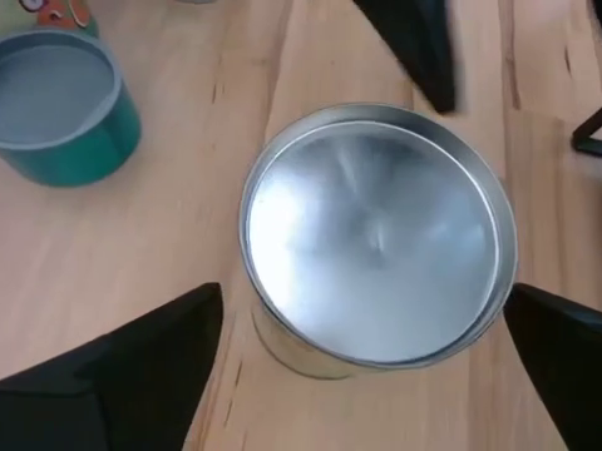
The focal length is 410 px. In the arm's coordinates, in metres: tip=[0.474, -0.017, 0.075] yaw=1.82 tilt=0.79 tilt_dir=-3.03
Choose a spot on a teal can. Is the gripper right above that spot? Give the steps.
Teal can: at (40, 99)
Going straight down, the gripper lands at: (371, 297)
Offset right in the image ≈ -0.133 m
Offset up in the image ≈ 0.096 m
Image right, in the arm's axes = (cos(yaw), sin(yaw)) = (cos(1.82), sin(1.82)) = (-0.247, 0.969)
Image up, in the arm's axes = (-sin(yaw), cos(yaw)) = (-0.969, -0.247)
Move = offset right × image right + offset up × image up = -0.133 × (-0.247, 0.969) + 0.096 × (-0.969, -0.247) = (-0.060, -0.153) m
Target = tip + move = (0.474, -0.017) + (-0.060, -0.153) = (0.414, -0.170) m
Length of the move = √((-0.060)² + (-0.153)²) = 0.164 m
Lined up (within 0.02 m)? 0.164 ≥ 0.02, so no
